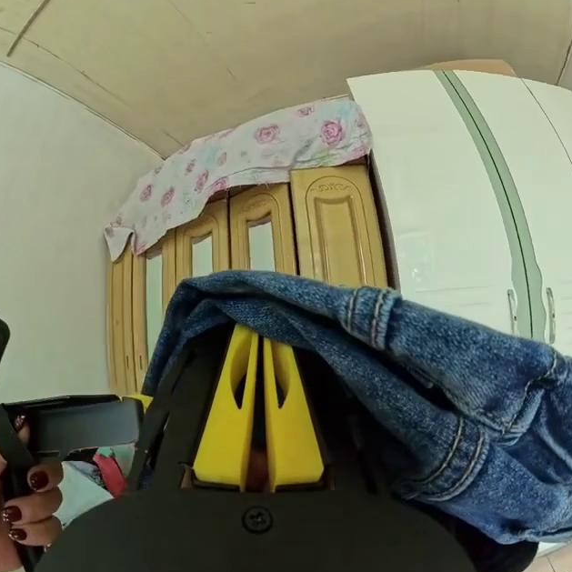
In this picture, how far from the camera is the point at x=249, y=205? Roughly is fine. Answer: ~134 cm
In this picture, how far from the camera is the point at x=437, y=296? Roughly is fine. Answer: ~91 cm
In this picture, how far from the camera is the point at x=306, y=134? Roughly is fine. Answer: ~116 cm
In this picture, how far from the camera is the point at x=407, y=133? Roughly is fine. Answer: ~102 cm
In this picture, how far from the camera is the point at x=384, y=154? Roughly is fine. Answer: ~106 cm
